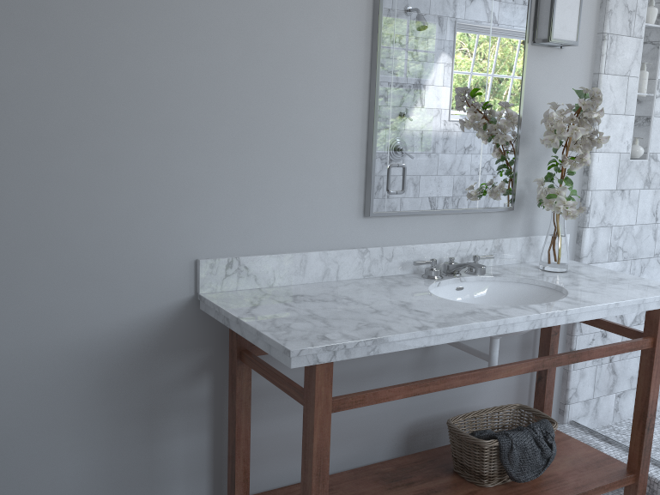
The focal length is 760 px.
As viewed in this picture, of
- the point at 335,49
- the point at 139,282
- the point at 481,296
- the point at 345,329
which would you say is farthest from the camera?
the point at 481,296

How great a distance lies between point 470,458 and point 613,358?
3.24 metres

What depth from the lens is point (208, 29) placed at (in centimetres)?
229

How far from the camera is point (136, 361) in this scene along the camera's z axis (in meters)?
2.36

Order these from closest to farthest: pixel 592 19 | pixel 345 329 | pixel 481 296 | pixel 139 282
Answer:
pixel 345 329
pixel 139 282
pixel 481 296
pixel 592 19

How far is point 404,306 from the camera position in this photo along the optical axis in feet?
7.67

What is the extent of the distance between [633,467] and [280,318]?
1.58 metres

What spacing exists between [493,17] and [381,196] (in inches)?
31.4

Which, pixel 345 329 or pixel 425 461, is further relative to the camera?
pixel 425 461

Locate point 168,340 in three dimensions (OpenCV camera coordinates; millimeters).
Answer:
(-501, 289, 2400)

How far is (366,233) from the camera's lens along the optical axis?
2705 mm

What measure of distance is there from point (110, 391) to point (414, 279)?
1.09 meters

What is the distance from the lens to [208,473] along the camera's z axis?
8.38 feet

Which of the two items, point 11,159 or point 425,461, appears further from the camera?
point 425,461

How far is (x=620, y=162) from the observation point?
5792 millimetres

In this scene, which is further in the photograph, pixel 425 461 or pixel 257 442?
pixel 425 461

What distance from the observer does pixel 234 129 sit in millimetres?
2391

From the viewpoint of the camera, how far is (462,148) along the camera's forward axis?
2.82 m

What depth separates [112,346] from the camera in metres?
2.31

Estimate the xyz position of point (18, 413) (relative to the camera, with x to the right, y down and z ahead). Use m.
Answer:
(-0.89, 0.47, 2.21)

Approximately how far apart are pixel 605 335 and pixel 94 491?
4.21m

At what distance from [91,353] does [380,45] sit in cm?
135

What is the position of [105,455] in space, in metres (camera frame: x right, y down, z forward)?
(-0.69, 0.64, 2.36)
